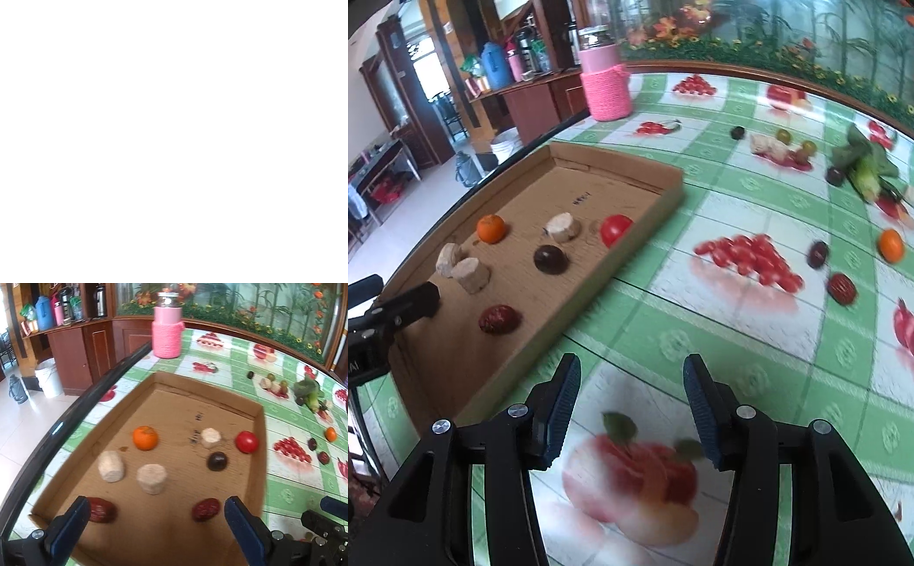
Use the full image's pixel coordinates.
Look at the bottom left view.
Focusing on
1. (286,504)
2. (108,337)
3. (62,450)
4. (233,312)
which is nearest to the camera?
(286,504)

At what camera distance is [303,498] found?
0.190 metres

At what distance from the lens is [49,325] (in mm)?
1076

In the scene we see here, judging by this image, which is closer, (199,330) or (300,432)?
(300,432)

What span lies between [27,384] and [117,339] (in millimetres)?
1407

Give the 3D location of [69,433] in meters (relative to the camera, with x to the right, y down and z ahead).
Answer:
(-0.158, 0.010, 0.231)

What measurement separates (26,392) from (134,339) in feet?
5.146

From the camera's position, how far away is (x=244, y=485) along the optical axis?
0.649 feet

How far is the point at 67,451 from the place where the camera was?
209 mm

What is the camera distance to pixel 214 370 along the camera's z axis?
42.7 centimetres

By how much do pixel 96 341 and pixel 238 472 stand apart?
142.1 centimetres

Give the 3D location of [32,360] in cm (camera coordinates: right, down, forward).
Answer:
(-153.4, -79.9, 138.1)

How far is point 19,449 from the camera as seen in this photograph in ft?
3.335

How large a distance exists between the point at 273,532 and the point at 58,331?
1640 mm

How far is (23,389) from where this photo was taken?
1.460 meters

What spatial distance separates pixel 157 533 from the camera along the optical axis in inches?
5.83
